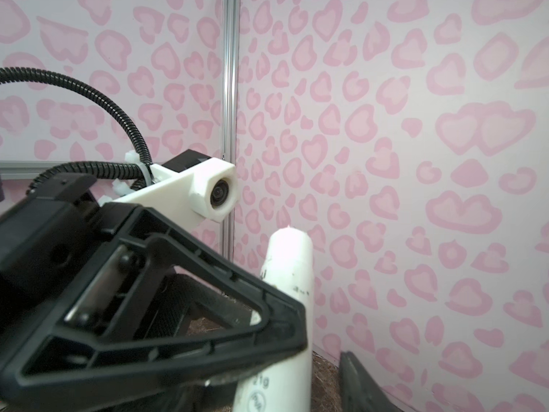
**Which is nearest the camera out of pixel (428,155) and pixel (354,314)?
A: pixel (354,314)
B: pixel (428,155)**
B

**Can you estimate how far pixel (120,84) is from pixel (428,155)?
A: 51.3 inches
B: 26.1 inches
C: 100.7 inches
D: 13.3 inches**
B

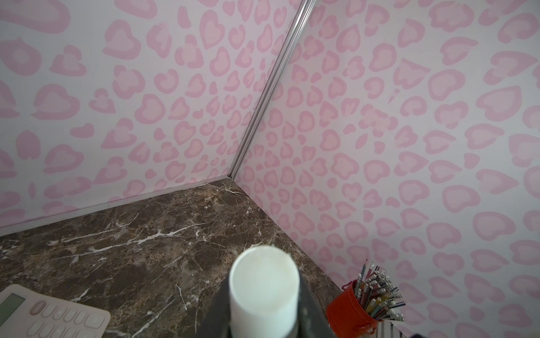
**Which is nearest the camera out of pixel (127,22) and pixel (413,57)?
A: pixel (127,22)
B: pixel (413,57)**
A

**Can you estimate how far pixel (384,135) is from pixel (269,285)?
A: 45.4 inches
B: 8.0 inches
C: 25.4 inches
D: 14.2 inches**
C

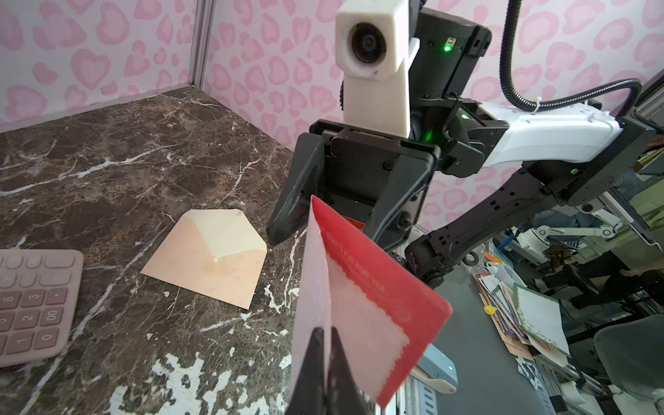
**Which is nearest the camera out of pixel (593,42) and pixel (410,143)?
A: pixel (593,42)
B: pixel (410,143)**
B

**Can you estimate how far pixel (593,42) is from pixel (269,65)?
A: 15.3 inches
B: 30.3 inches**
B

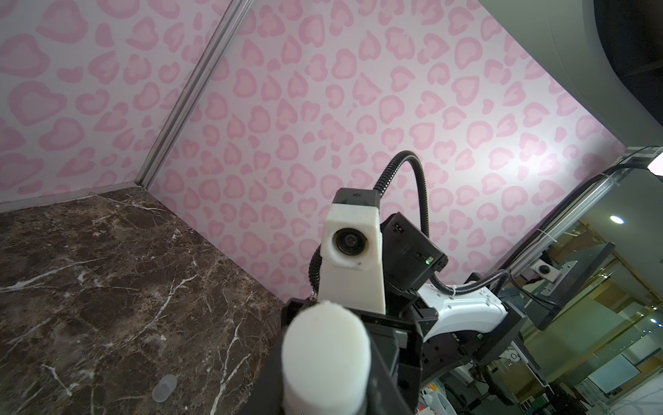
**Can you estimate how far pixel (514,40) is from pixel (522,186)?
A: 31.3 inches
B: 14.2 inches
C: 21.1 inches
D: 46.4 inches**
B

